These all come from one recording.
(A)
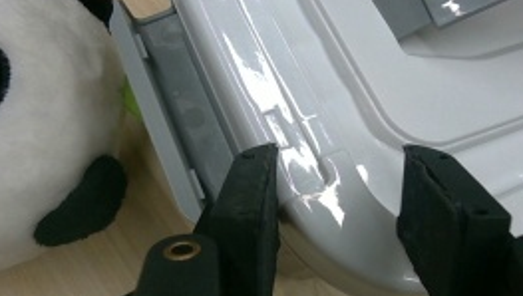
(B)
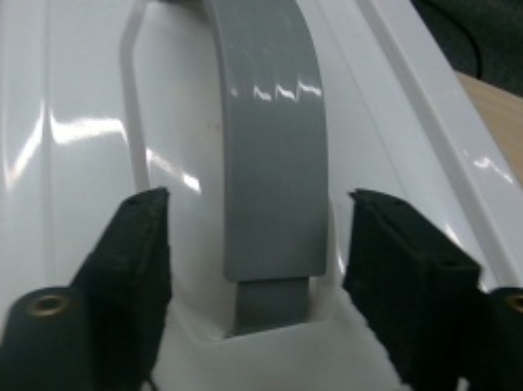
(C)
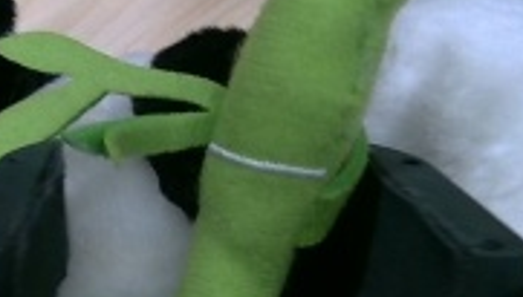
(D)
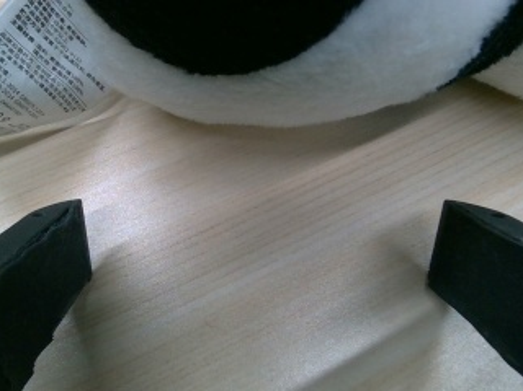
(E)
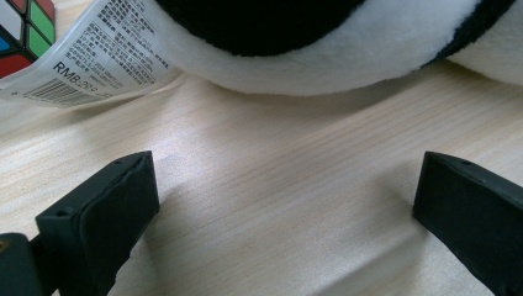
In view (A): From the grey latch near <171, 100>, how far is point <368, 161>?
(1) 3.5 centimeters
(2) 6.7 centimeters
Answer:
2
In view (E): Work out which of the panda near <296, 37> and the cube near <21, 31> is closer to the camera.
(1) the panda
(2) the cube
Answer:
1
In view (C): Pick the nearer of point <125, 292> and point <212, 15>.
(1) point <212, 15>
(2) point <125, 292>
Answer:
2
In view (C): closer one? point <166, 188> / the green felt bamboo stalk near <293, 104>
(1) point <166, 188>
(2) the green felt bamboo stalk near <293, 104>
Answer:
2
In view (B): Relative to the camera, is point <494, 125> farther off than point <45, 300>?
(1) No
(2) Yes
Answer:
2
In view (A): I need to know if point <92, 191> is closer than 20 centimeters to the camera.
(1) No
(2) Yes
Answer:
2
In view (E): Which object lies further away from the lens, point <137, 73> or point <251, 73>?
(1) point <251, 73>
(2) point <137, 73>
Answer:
2
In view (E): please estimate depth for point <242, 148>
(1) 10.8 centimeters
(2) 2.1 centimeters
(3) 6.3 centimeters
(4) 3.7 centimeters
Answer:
1
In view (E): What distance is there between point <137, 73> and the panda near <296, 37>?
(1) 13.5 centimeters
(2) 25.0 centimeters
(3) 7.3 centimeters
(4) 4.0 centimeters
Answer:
3
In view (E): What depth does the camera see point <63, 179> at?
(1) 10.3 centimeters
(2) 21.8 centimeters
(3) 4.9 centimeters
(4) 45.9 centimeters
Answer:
1
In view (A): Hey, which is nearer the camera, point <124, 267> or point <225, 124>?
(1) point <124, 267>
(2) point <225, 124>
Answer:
2
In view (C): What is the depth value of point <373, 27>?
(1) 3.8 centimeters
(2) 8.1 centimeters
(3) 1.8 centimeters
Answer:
2
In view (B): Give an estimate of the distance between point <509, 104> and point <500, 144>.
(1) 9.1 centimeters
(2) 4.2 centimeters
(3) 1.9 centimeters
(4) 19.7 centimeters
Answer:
2
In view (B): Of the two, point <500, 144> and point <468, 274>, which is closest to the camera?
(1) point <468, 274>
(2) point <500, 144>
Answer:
1
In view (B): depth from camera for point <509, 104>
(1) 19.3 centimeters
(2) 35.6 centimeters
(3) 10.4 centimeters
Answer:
2
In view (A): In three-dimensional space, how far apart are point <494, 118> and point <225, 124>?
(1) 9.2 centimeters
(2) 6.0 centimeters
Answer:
1
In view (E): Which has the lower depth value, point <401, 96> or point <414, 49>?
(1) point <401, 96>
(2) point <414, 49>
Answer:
2
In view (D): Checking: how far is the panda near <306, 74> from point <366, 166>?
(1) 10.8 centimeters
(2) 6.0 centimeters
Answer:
2
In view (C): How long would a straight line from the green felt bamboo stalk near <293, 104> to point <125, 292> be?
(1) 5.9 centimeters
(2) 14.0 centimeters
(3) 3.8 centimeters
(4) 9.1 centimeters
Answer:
3
